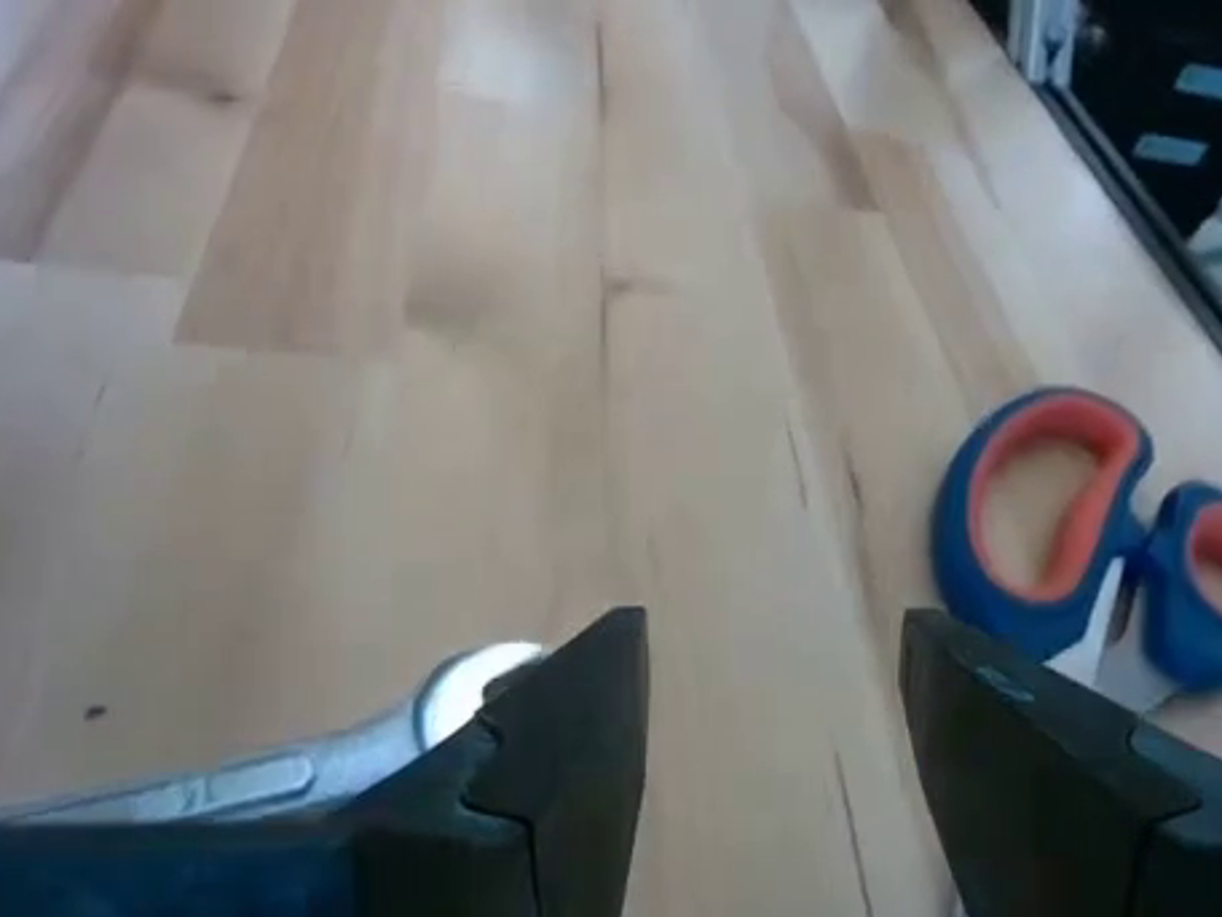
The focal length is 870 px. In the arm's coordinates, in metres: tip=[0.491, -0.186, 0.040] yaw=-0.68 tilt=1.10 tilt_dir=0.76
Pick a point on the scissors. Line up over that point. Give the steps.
Scissors: at (1121, 537)
Spot straight below the gripper: (695, 788)
Gap right in the image ≈ 0.092 m
Gap up in the image ≈ 0.060 m
Image right, in the arm's axes = (cos(yaw), sin(yaw)) = (cos(-0.68), sin(-0.68)) = (0.778, -0.629)
Image up, in the arm's axes = (-sin(yaw), cos(yaw)) = (0.629, 0.778)
Move = gap right * image right + gap up * image up = 0.092 * (0.778, -0.629) + 0.060 * (0.629, 0.778) = (0.109, -0.011) m
New position = tip + move = (0.491, -0.186) + (0.109, -0.011) = (0.600, -0.197) m
Distance to move = sqrt(0.109^2 + (-0.011)^2) = 0.110 m
Lined up before the move (within 0.02 m)? 0.110 >= 0.02, so no
